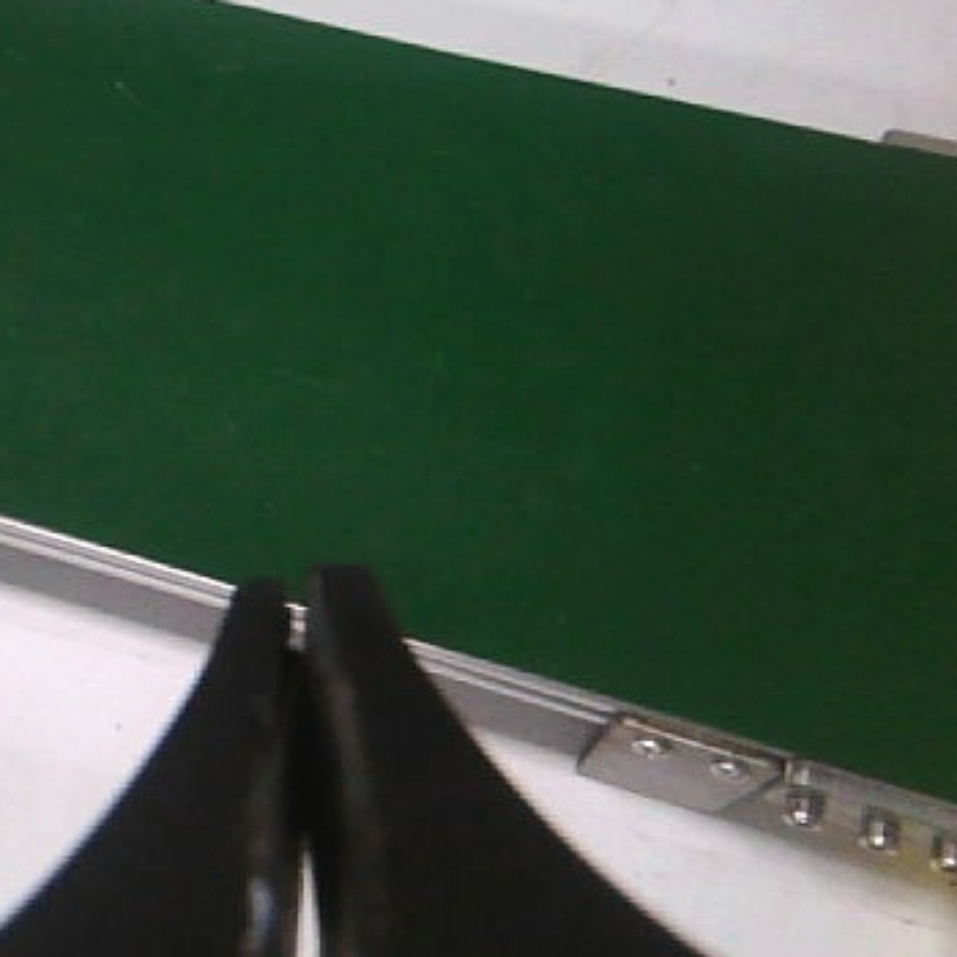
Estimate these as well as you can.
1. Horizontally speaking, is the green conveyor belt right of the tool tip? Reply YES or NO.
YES
